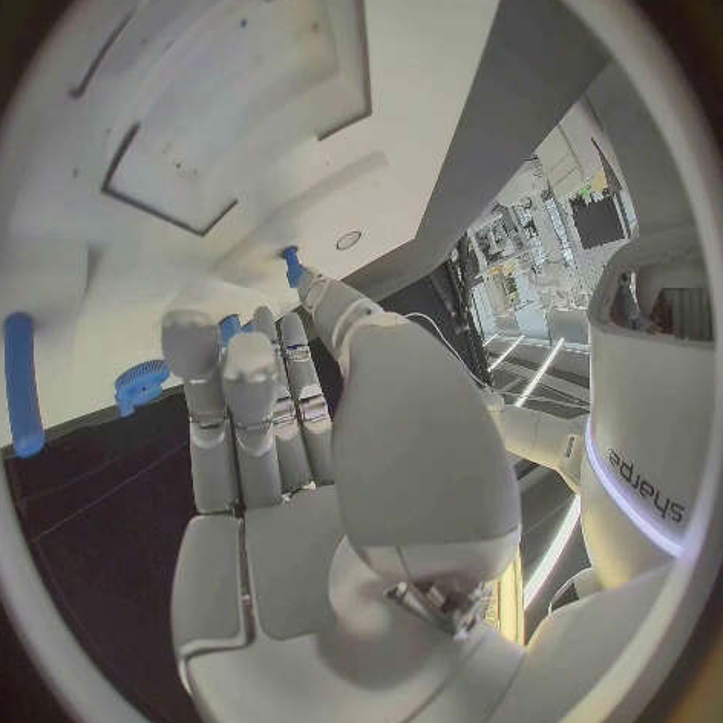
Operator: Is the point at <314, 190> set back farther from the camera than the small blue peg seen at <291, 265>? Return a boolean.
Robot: false
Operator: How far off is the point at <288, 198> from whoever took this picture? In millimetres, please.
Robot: It's about 84 millimetres away.
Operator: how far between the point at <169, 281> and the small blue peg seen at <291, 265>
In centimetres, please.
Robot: Somewhere around 7.4 centimetres.
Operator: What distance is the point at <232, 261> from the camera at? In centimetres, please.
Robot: 10.2 centimetres from the camera.
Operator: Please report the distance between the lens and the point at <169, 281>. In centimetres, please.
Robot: Its depth is about 8.0 centimetres.
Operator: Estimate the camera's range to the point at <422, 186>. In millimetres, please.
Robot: Close to 136 millimetres.
